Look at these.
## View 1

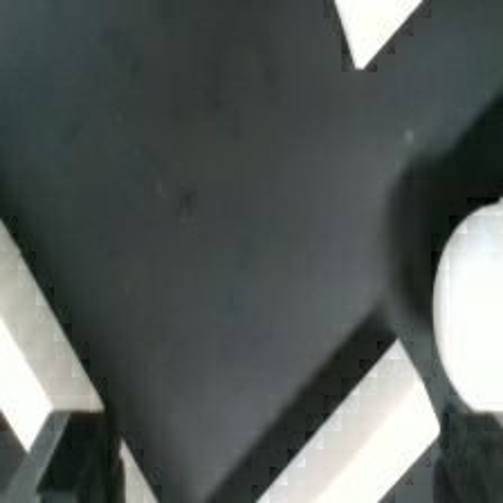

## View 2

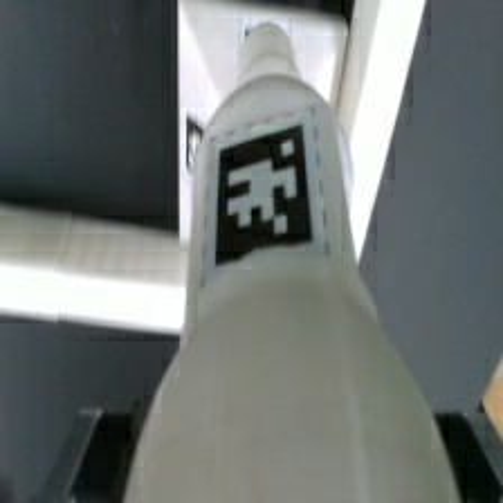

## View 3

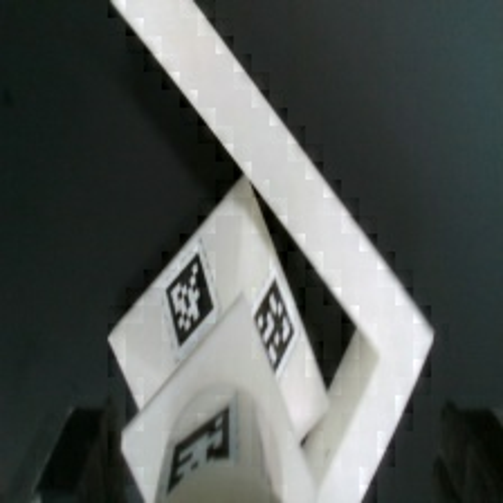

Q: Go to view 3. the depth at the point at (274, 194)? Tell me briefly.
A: 16 cm, roughly.
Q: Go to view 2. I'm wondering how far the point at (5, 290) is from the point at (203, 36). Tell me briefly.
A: Around 13 cm, point to point.
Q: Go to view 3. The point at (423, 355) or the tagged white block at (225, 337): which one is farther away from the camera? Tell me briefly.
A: Looks like the point at (423, 355).
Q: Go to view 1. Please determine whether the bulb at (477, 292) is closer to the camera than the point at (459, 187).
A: Yes.
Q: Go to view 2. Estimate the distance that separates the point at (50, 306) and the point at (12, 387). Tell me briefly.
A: roughly 10 cm
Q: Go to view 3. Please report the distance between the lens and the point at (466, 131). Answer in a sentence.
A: I'd say 19 cm.
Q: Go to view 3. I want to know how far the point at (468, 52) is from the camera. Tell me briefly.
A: 19 cm, roughly.
